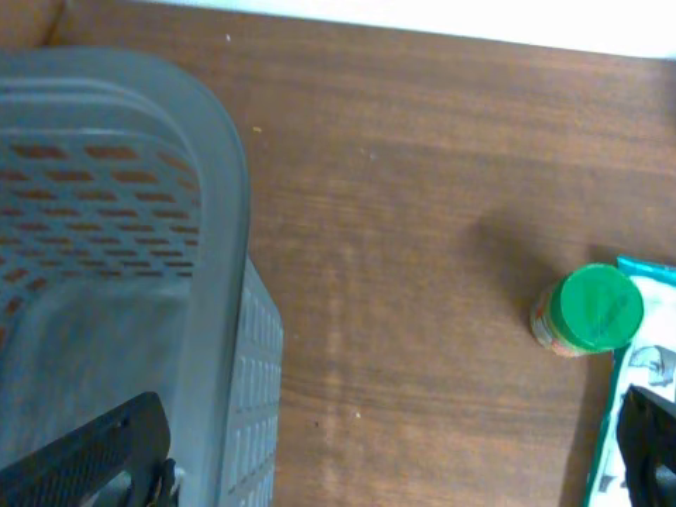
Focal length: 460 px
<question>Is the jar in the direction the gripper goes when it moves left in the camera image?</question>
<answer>no</answer>
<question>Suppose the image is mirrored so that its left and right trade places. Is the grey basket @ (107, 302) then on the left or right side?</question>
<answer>right</answer>
